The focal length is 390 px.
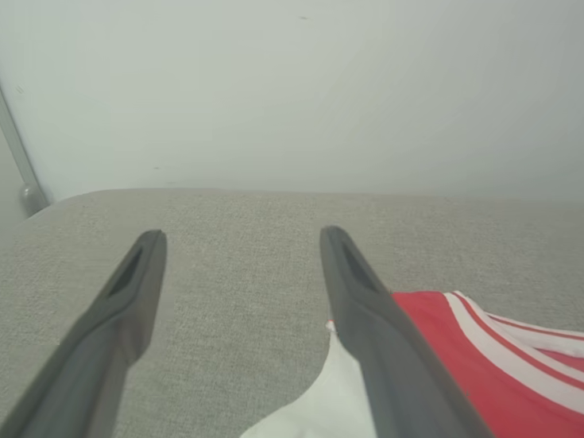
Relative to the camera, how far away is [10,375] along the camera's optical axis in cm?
22.3

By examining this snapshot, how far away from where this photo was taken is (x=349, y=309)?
0.081 m

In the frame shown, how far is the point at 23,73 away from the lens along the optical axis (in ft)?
2.026

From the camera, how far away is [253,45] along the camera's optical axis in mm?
540

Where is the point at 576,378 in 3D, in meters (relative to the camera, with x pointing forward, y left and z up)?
(0.206, -0.147, -0.083)

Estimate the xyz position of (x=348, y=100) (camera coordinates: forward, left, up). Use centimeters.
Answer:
(56.0, -8.1, 17.1)

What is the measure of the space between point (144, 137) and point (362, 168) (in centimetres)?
37.0

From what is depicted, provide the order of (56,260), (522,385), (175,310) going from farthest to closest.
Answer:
1. (56,260)
2. (175,310)
3. (522,385)

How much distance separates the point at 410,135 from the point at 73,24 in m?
0.539

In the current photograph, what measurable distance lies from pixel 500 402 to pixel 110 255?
29.9 centimetres

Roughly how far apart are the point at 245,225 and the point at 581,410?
0.266 metres

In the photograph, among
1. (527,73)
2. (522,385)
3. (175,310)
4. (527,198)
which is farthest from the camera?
(527,198)

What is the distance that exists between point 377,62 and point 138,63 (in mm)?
357

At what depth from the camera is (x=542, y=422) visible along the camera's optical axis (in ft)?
0.617

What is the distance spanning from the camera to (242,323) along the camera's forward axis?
0.833ft

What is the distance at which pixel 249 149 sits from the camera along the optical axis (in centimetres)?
62.4

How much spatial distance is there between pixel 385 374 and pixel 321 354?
0.566ft

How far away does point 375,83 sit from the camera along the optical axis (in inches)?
21.38

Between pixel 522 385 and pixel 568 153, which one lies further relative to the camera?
pixel 568 153

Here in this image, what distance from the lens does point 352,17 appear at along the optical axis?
0.504 metres

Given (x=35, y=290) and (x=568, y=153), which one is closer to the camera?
(x=35, y=290)

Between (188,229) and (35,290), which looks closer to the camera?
(35,290)

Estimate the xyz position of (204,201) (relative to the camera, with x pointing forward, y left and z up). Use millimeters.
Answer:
(419, 95, 19)
